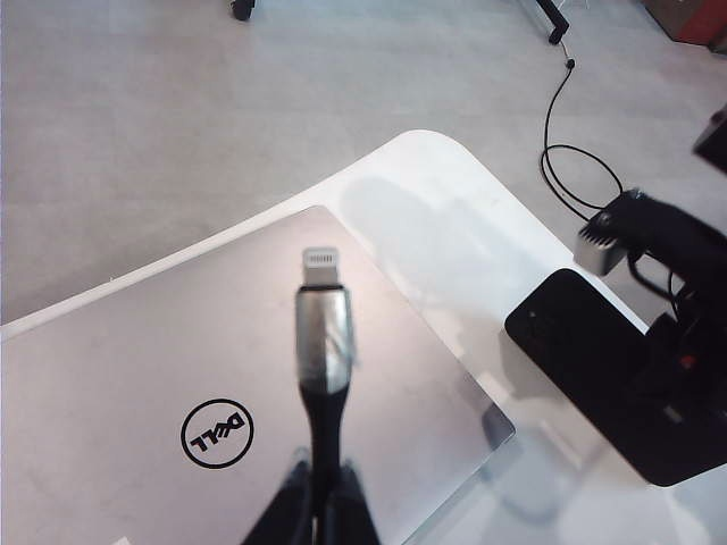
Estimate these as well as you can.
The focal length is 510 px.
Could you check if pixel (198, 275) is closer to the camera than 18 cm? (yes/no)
no
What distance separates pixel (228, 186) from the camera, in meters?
The depth is 1.301 m.
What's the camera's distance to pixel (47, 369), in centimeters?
29.5 cm or so.
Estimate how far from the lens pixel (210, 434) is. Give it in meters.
It's roughly 0.299 m from the lens.
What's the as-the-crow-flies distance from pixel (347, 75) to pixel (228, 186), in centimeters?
Estimated: 63.5 cm.
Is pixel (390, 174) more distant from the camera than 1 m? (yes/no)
no
